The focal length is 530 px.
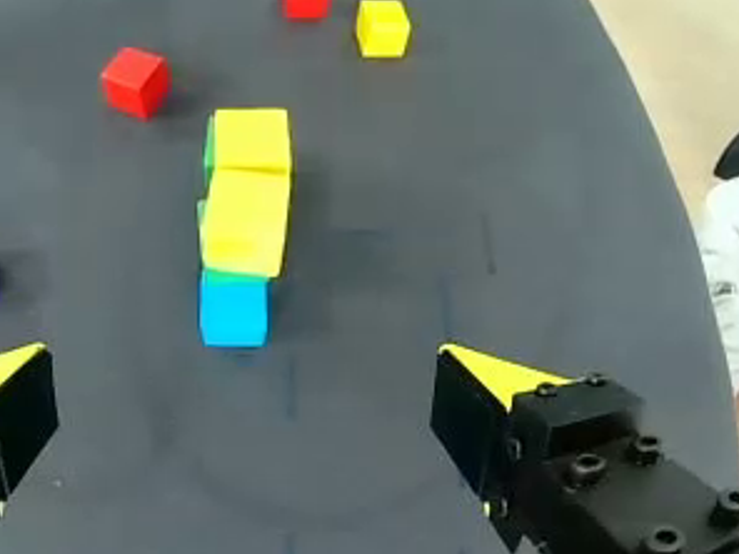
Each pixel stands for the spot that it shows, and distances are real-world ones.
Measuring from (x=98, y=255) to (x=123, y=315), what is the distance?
0.125 feet

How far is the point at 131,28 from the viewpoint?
327 mm

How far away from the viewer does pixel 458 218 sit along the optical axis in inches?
12.38

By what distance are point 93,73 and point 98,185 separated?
0.096 meters

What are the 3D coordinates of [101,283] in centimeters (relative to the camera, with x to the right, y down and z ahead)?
(-13.9, 0.7, 25.3)

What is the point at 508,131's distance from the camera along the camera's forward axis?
35.2 cm

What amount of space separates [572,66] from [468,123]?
0.452 ft

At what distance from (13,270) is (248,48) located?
8.64 inches

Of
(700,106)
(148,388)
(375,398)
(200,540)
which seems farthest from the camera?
(700,106)

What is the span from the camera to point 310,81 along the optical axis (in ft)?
1.104

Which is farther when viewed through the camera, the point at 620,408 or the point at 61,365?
the point at 61,365

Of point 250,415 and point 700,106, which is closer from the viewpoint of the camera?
point 250,415

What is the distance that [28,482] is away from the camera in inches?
8.04

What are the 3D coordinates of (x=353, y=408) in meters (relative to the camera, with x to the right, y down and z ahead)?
(-0.006, 0.065, 0.257)

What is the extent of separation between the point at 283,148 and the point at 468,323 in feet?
0.474

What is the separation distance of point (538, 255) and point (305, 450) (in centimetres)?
17.5

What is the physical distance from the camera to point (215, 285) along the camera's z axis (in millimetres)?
231

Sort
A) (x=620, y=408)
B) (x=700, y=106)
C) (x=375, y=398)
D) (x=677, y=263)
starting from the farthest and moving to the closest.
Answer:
(x=700, y=106) > (x=677, y=263) > (x=375, y=398) > (x=620, y=408)

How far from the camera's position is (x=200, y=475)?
0.228 meters

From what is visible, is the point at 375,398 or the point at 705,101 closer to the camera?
the point at 375,398

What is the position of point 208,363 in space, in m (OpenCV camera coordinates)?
(-0.077, 0.044, 0.251)

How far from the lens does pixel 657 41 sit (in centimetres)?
179.5

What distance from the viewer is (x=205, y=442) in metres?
0.235
